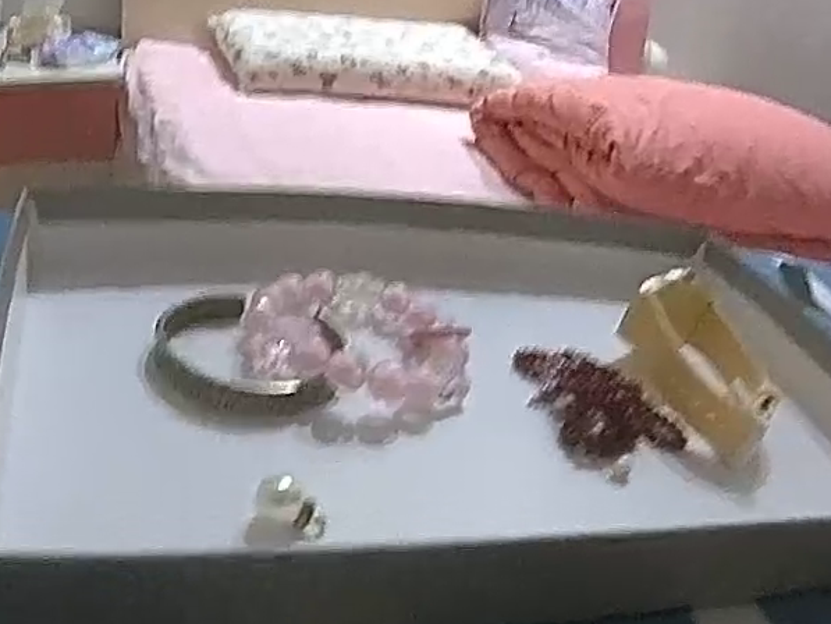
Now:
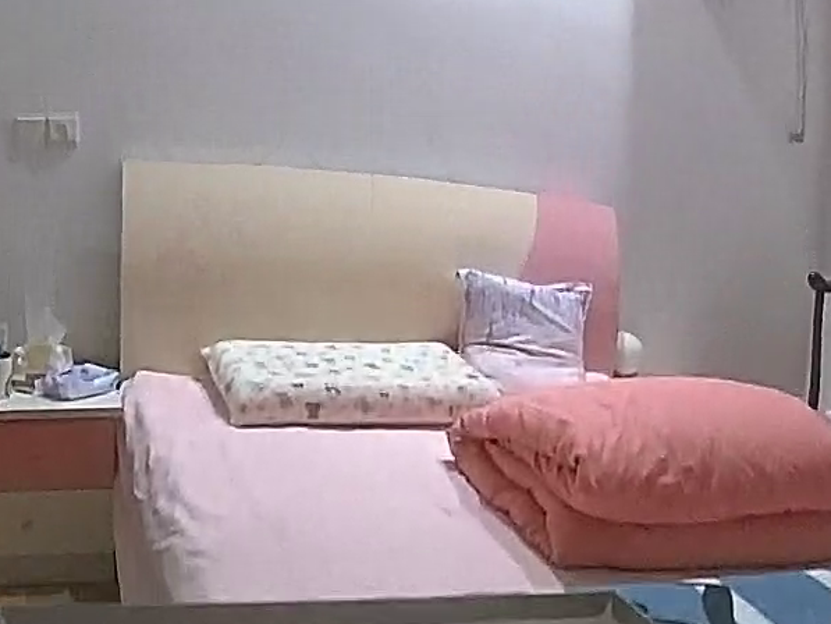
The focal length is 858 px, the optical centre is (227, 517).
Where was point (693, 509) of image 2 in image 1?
[726, 215]
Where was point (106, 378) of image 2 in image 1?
[107, 46]
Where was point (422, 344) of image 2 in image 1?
[443, 26]
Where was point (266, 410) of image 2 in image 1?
[278, 77]
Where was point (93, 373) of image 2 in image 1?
[94, 42]
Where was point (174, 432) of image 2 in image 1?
[180, 98]
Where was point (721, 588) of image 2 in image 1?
[796, 268]
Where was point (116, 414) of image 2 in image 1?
[117, 82]
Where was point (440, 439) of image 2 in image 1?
[461, 118]
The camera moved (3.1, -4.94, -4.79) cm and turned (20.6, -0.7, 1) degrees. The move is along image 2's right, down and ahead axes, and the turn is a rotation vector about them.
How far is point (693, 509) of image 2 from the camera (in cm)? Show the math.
Match in image 1: (726, 215)
Lens distortion: too large to triangulate
Estimated depth ≈ 121.5 cm
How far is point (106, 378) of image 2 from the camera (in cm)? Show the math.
Match in image 1: (107, 46)
Lens distortion: too large to triangulate
Estimated depth ≈ 208.2 cm
